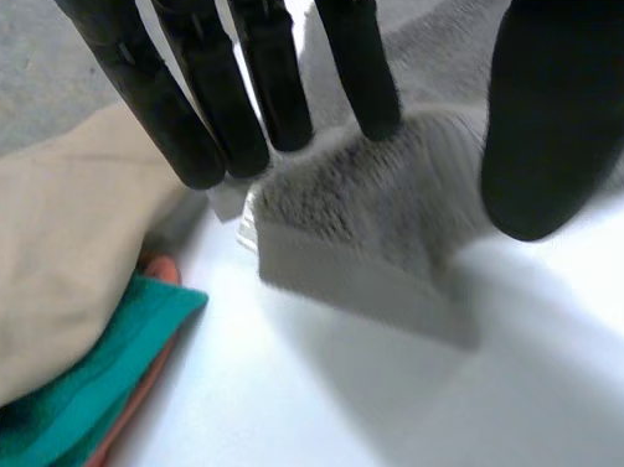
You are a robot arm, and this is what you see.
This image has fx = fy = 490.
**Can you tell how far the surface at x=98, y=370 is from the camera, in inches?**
10.1 in

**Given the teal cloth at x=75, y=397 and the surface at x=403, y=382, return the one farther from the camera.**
the teal cloth at x=75, y=397

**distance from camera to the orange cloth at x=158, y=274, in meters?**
0.333 m

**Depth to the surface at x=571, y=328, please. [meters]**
0.164 m

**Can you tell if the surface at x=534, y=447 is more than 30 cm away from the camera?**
no

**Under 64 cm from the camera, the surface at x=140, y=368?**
yes

